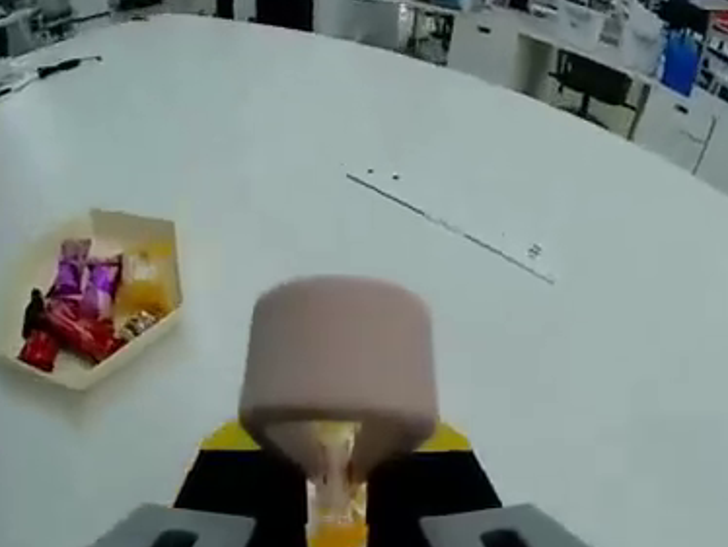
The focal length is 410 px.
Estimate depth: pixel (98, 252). 364 millimetres.
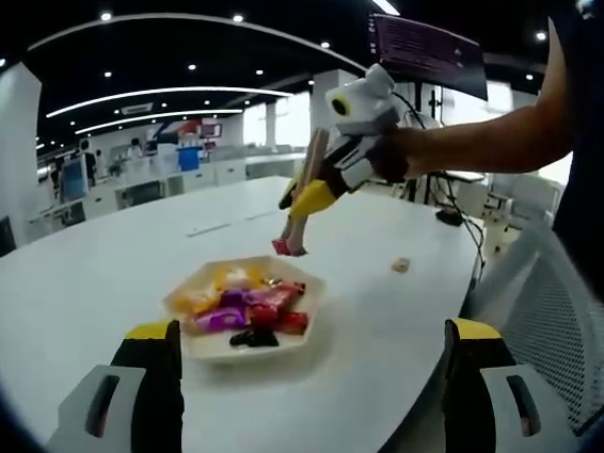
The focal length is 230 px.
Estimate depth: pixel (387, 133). 232 millimetres.
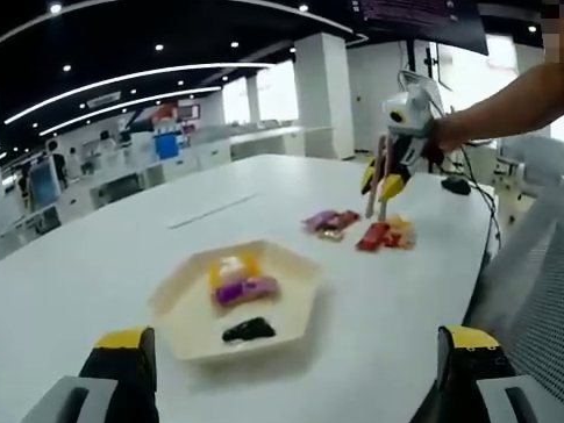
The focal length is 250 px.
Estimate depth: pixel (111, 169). 1951 millimetres.
